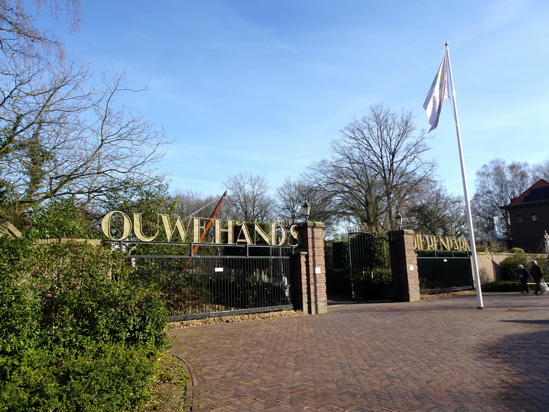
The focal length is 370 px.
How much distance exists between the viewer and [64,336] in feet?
18.8

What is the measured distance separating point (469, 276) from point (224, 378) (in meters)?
21.0

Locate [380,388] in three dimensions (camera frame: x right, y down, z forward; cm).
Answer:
(140, 242, 494)

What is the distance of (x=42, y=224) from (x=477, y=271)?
13.9 meters

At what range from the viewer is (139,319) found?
6.24 m

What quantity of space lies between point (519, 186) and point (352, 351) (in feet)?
191

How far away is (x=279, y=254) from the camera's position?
42.7 ft

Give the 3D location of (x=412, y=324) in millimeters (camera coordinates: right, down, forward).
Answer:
(3700, 3175, 9984)

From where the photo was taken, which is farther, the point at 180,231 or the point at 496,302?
the point at 496,302

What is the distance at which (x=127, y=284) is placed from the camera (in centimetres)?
669

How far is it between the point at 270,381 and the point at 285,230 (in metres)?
7.46

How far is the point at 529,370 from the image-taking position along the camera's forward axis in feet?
18.4

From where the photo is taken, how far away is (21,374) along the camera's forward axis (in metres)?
4.26

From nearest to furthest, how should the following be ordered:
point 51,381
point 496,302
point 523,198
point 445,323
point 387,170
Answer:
point 51,381 → point 445,323 → point 496,302 → point 387,170 → point 523,198

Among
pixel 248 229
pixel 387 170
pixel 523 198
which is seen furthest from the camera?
pixel 523 198

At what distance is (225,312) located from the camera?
10945 mm

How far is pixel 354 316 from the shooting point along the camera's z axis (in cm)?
1198

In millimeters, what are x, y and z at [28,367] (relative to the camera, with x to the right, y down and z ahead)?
(-2855, 1881, 4365)

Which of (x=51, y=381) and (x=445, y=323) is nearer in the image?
(x=51, y=381)

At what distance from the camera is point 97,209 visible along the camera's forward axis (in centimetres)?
1222

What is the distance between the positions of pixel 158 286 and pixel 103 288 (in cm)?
353

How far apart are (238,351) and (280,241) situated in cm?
564

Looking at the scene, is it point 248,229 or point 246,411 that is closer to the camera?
point 246,411
